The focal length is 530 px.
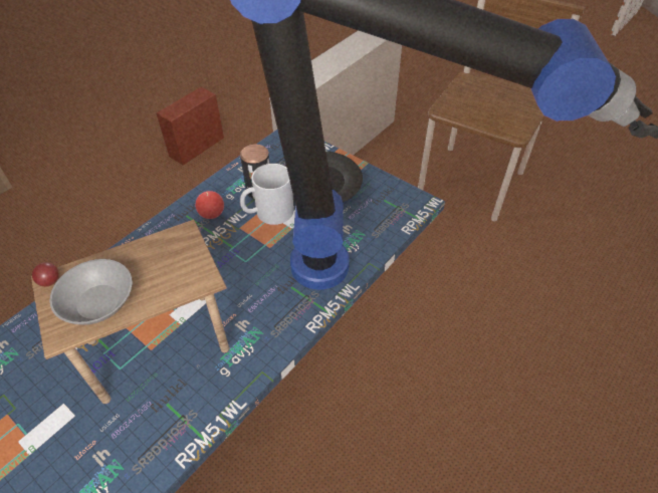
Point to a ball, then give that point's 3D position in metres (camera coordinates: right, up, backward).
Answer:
(45,274), at (-0.454, -0.045, -0.830)

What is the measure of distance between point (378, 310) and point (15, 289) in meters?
1.57

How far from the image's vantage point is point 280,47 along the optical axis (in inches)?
28.50

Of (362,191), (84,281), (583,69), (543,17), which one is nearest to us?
(583,69)

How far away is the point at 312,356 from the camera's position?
204.3cm

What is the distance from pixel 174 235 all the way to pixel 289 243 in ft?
1.05

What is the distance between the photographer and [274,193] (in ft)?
3.79

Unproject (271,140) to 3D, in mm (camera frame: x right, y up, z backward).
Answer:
(-158, 290, -1437)

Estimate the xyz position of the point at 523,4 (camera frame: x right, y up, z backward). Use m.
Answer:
(0.793, 0.989, -2.188)

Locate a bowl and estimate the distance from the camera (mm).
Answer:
[90,291], 845 mm

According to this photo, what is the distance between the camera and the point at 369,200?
1281 millimetres

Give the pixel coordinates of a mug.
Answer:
[270,200]

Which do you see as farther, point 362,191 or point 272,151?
point 272,151

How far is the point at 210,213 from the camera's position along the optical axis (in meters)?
1.21

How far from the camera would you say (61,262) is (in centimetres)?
235.6

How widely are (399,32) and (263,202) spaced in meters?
0.57

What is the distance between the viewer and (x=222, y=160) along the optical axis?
2.82 metres

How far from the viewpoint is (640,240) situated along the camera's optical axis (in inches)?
95.65

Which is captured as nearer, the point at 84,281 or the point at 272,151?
the point at 84,281

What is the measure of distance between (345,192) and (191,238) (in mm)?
471
